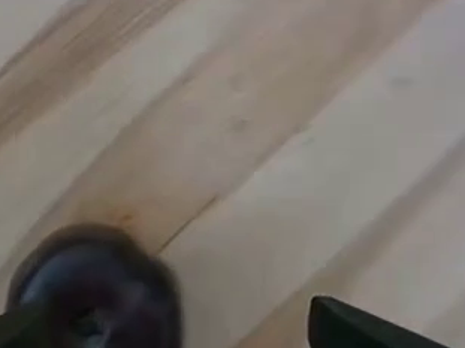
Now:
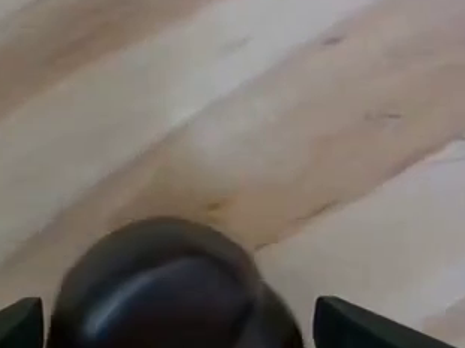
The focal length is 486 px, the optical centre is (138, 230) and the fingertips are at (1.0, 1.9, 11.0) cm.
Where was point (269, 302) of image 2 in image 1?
[149, 272]
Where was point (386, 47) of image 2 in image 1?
[231, 73]
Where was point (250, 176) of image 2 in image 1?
[150, 189]
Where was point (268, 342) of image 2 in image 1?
[145, 297]
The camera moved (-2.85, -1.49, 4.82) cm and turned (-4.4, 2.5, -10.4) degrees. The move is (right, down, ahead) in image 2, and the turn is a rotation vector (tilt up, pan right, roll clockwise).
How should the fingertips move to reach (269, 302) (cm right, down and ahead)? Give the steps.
Match in image 1: (149, 272)
Lens distortion: small
Without the rotation = (149, 272) rotated by (4.4, -2.5, 10.4) degrees = (124, 234)
Shift in x = 124 - 269 = -145 px
Pixels from centre = 124 - 138 = -14 px
Depth = (focal length * move right - pixels from centre * move ahead) / shift = (486 * (-2.85) - (-14) * 4.82) / (-145) = (-1385.1 - (-67.48)) / (-145) = -1317.62 / (-145) = 9.1 cm
Right of the camera = (x - centre x) * depth / focal length = (269 - 138) * 9.1 / 486 = 2.5 cm
Down from the camera = (y - centre y) * depth / focal length = (302 - 230) * 9.1 / 486 = 1.3 cm
From the fingertips = (right, down, depth) - fingertips = (2.5, 1.3, 9.1) - (1.0, 1.9, 11.0) = (1.5, -0.6, -1.9) cm
Between the fingers? maybe
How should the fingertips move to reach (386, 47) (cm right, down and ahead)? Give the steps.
Match in image 1: (231, 73)
Lens distortion: small
Without the rotation = (231, 73) rotated by (4.4, -2.5, 10.4) degrees = (242, 50)
Shift in x = 242 - 386 = -144 px
Pixels from centre = 242 - 138 = 104 px
Depth = (focal length * move right - pixels from centre * move ahead) / shift = (486 * (-2.85) - 104 * 4.82) / (-144) = (-1385.1 - 501.28) / (-144) = -1886.38 / (-144) = 13.1 cm
Right of the camera = (x - centre x) * depth / focal length = (386 - 138) * 13.1 / 486 = 6.7 cm
Down from the camera = (y - centre y) * depth / focal length = (47 - 230) * 13.1 / 486 = -4.9 cm
From the fingertips = (right, down, depth) - fingertips = (6.7, -4.9, 13.1) - (1.0, 1.9, 11.0) = (5.7, -6.8, 2.1) cm
Between the fingers? no
